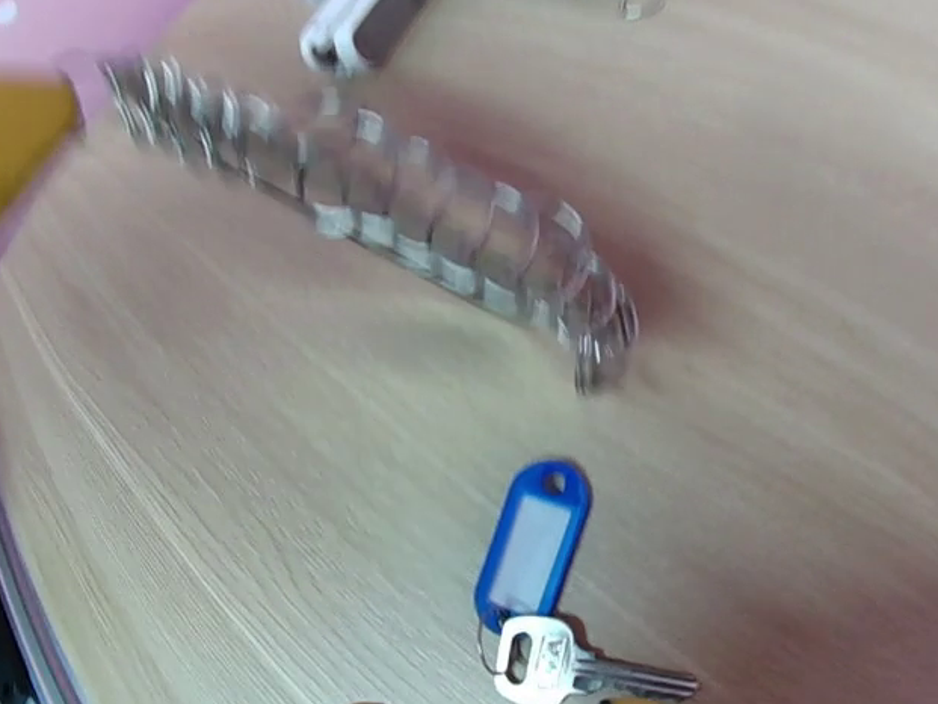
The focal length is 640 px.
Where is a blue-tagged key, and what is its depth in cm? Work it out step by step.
Position in the image: (533, 543)
Edge pixels: (509, 616), (562, 460)
Size in pixels = √((562 - 509)² + (616 - 460)²) = 165 px
Physical size ≈ 4.5 cm
Depth = focal length · physical size / size in pixels = 640 · 4.5 / 165 = 17.5 cm
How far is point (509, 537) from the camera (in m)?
0.171
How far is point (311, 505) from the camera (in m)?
0.201
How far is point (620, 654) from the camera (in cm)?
15.3
